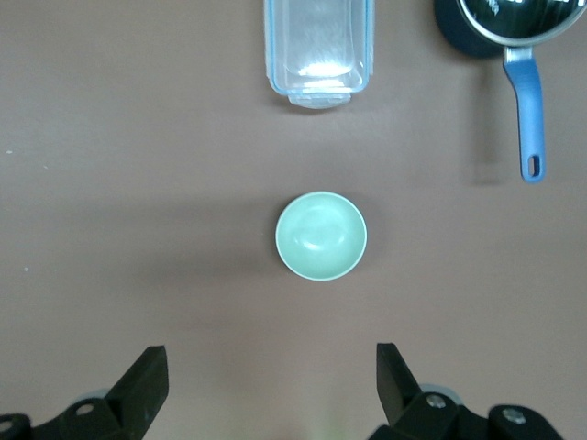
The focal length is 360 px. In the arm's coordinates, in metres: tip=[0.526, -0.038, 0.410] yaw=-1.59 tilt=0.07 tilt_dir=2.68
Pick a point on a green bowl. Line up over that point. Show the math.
Green bowl: at (321, 233)
Where the gripper would land: (293, 215)
Gap right in the image ~ 0.044 m
Gap up in the image ~ -0.029 m
Image right, in the arm's axes = (cos(yaw), sin(yaw)) = (cos(-1.59), sin(-1.59)) = (-0.019, -1.000)
Image up, in the arm's axes = (-sin(yaw), cos(yaw)) = (1.000, -0.019)
Move = gap right * image right + gap up * image up = 0.044 * (-0.019, -1.000) + (-0.029) * (1.000, -0.019) = (-0.030, -0.043) m
Target = tip + move = (0.526, -0.038) + (-0.030, -0.043) = (0.496, -0.081) m
Length of the move = sqrt((-0.030)**2 + (-0.043)**2) = 0.052 m
Lined up already (within 0.02 m)? 0.052 >= 0.02, so no
